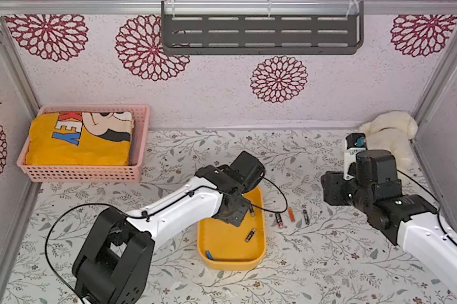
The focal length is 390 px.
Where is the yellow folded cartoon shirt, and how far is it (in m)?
(104, 138), 1.128 m
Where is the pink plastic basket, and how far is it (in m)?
(63, 142), 1.092 m
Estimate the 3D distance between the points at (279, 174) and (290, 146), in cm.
12.2
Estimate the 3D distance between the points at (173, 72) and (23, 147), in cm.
47.3
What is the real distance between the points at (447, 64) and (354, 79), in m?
0.24
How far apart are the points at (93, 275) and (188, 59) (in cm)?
73.0
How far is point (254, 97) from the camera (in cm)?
120.7
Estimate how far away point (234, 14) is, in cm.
95.2
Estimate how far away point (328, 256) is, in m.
0.97
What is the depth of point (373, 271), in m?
0.94
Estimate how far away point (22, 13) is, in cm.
98.0
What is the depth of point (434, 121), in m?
1.21
